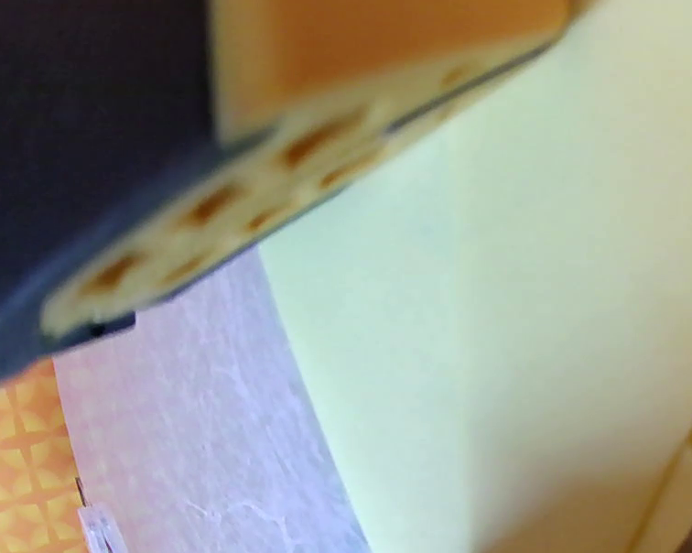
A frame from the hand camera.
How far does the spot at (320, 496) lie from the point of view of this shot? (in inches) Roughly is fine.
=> roughly 5in
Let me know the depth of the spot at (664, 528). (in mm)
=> roughly 58mm
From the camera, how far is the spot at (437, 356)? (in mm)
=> roughly 85mm
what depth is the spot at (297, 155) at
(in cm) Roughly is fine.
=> roughly 5cm
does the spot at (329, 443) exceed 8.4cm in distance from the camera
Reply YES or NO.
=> YES
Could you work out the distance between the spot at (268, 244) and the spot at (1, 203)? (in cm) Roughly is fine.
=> roughly 8cm
